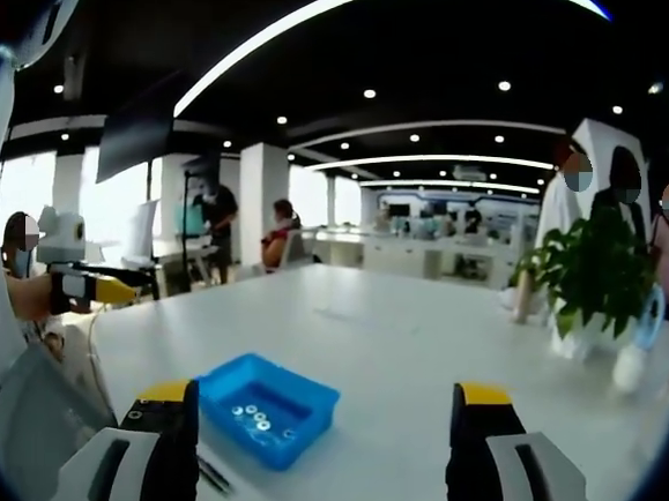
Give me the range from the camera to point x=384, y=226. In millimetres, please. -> approximately 5276 millimetres
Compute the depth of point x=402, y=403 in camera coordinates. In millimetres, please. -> approximately 300 millimetres
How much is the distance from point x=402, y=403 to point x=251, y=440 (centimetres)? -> approximately 22.2 centimetres
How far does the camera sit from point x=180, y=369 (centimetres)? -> approximately 33.8 centimetres
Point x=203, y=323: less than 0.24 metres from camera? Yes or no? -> no
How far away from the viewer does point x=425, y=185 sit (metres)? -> approximately 5.239 metres
